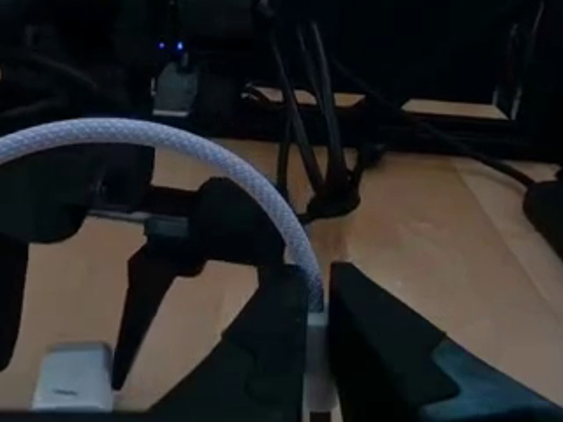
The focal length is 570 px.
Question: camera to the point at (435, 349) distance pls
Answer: 7.1 cm

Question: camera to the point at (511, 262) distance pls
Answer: 43.6 cm

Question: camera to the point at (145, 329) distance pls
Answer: 25.4 cm

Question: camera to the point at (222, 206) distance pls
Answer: 24.3 cm

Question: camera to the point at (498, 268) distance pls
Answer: 43.0 cm

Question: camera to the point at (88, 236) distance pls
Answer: 41.0 cm

